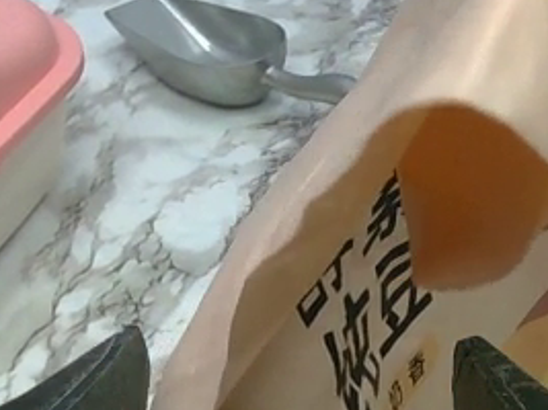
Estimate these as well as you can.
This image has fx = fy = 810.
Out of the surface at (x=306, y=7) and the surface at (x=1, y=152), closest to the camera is the surface at (x=1, y=152).
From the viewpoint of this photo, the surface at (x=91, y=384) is 4.6 in away.
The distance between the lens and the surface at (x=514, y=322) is 8.2 in.
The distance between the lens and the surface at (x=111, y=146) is 20.4 in.
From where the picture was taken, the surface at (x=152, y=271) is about 17.1 in away.
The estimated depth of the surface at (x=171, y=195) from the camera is 19.0 in.
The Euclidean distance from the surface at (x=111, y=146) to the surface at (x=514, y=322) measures 14.1 in.
